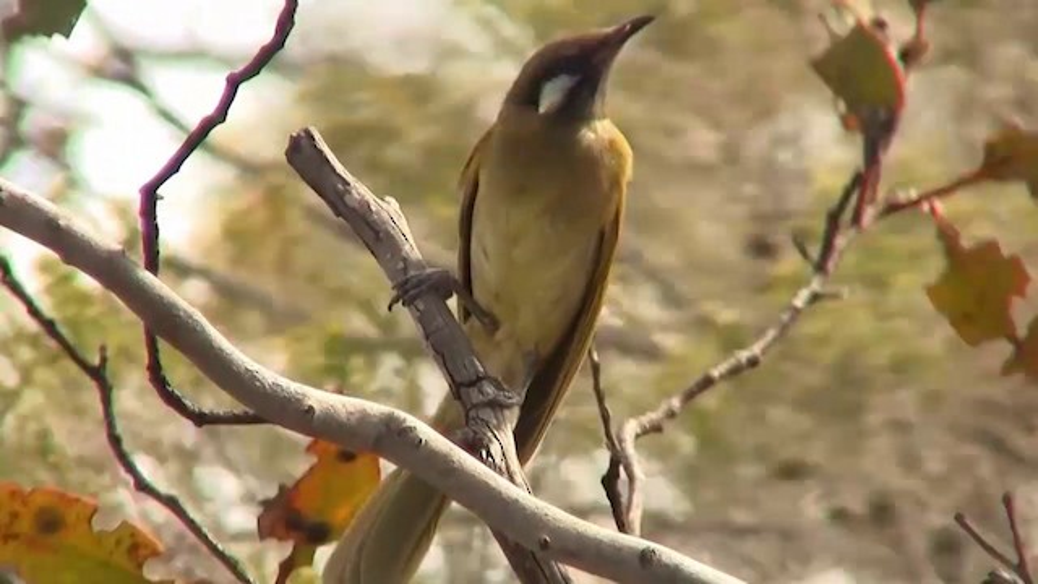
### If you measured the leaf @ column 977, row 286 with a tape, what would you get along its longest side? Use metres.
0.035 metres

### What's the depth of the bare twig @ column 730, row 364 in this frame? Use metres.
0.499 metres

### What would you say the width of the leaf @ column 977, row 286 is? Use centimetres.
2.4 centimetres

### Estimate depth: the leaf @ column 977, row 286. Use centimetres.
49.0 centimetres

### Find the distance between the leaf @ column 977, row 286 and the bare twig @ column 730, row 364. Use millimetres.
62 millimetres

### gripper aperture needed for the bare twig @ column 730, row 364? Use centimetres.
0.6 centimetres

